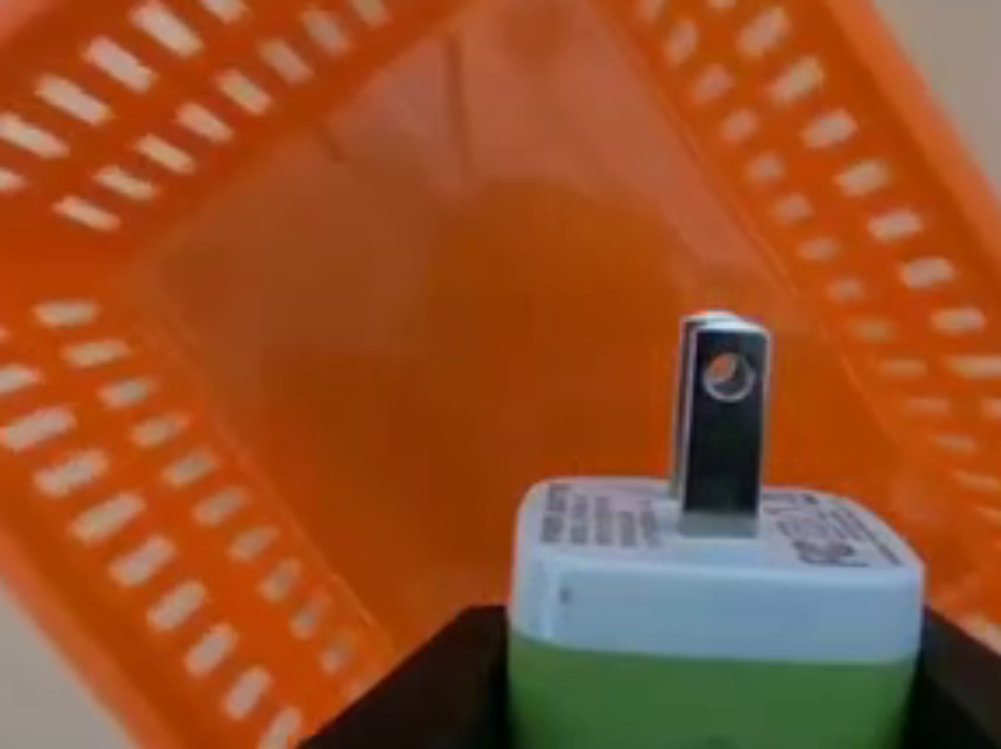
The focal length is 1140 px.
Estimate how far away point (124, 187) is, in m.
0.157
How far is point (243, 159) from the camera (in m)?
0.168
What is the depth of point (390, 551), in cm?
18.3
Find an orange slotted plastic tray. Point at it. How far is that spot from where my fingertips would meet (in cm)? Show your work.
Where the fingertips would meet: pixel (700, 655), depth ≈ 10.9 cm
Orange slotted plastic tray: pixel (239, 257), depth ≈ 17.4 cm
Forward = object depth - fingertip depth = 17.4 - 10.9 = 6.5 cm
Right of the fingertips ≈ -6.4 cm
Down from the fingertips ≈ -5.0 cm
Distance = sqrt(forward^2 + right^2 + down^2) = sqrt(6.5^2 + (-6.4)^2 + (-5.0)^2) = 10.4 cm
